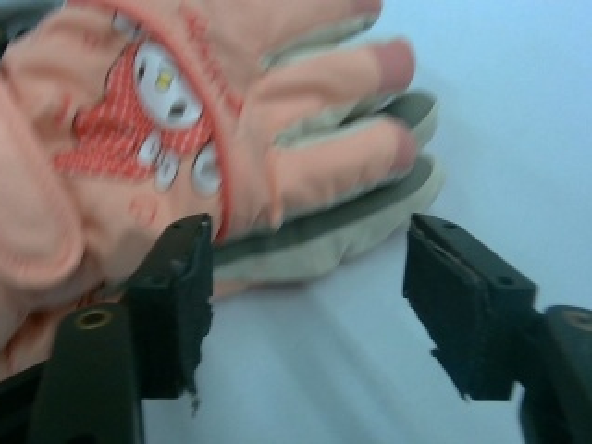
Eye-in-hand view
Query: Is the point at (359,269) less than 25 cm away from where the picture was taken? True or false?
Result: True
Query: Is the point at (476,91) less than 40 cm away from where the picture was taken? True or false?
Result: True
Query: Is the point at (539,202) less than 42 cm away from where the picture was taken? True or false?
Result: True
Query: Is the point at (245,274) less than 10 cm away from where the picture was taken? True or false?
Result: False
